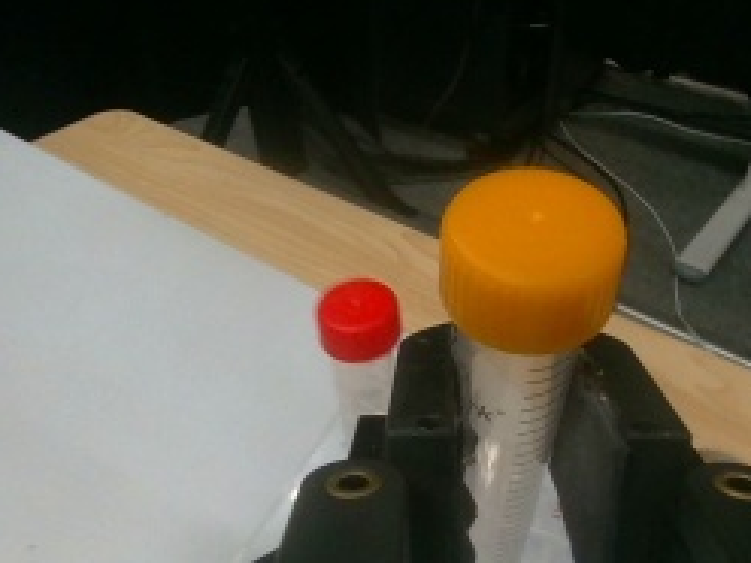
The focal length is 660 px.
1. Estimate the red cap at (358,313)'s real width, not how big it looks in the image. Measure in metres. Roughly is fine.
Approx. 0.02 metres.
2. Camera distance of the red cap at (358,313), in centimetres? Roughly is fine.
Approx. 16 centimetres.
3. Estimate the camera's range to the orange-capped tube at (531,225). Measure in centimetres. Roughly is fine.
Approx. 6 centimetres.
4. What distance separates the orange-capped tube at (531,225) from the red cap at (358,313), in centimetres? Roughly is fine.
Approx. 10 centimetres.
